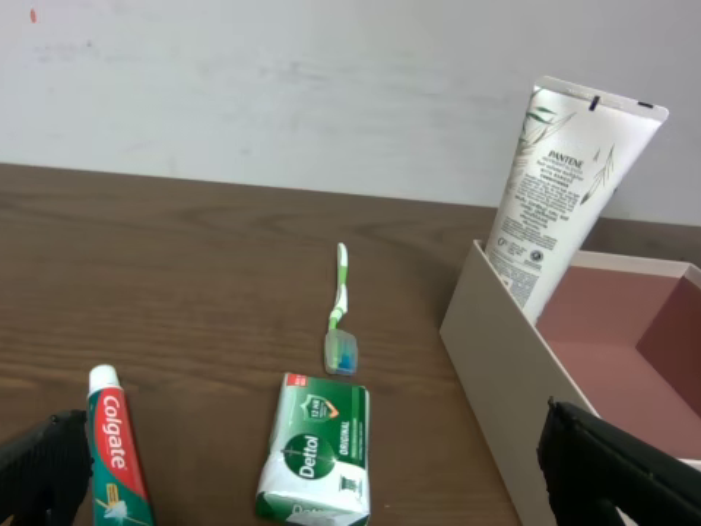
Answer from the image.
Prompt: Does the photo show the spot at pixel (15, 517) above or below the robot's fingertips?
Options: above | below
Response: below

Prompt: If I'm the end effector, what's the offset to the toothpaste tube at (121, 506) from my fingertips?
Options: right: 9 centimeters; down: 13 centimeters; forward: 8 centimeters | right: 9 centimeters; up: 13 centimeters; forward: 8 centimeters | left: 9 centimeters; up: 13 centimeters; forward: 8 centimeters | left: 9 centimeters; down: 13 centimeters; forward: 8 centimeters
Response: left: 9 centimeters; down: 13 centimeters; forward: 8 centimeters

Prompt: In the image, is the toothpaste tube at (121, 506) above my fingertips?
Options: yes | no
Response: no

